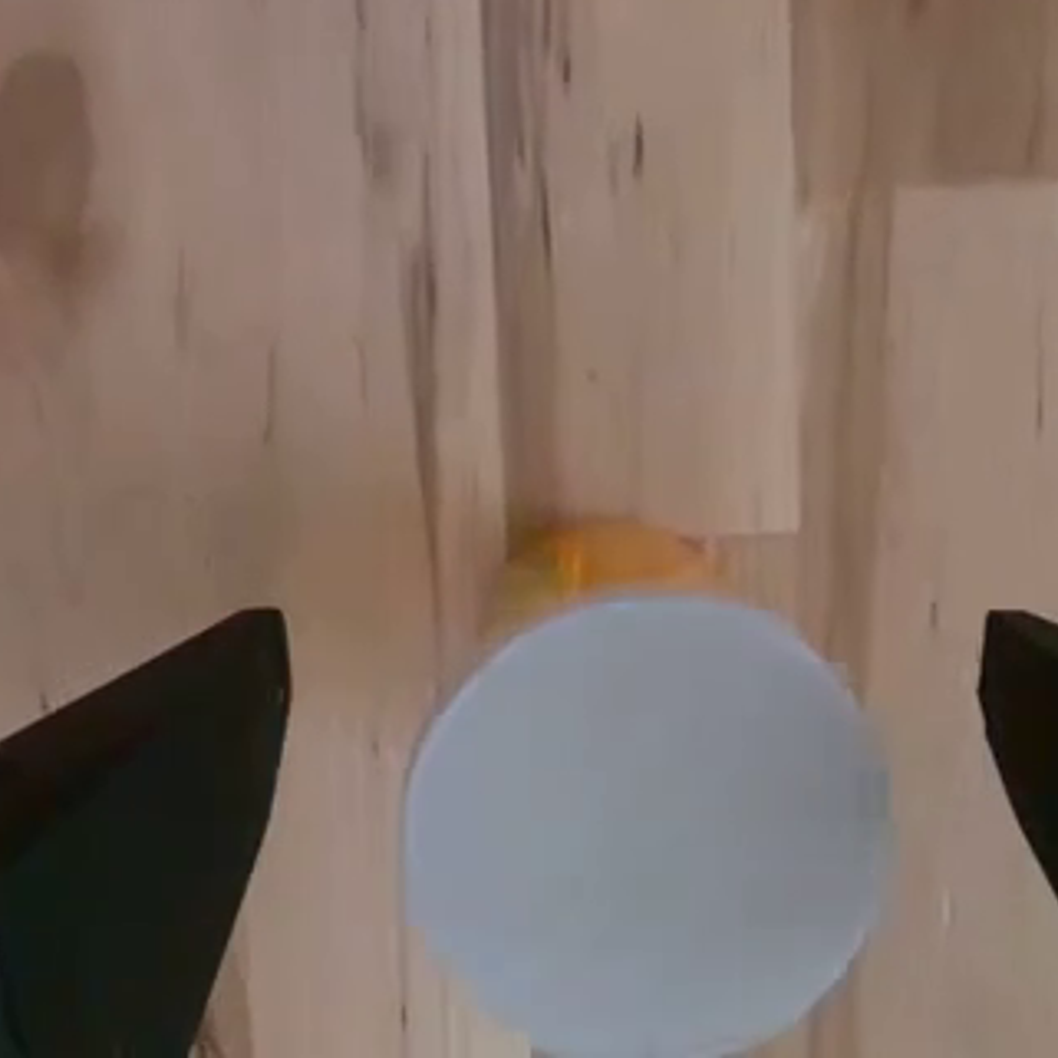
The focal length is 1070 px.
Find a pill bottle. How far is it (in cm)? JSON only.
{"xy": [647, 815], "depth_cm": 9.3}
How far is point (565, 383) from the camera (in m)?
0.157
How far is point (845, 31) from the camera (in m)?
0.152
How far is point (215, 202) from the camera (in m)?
0.154
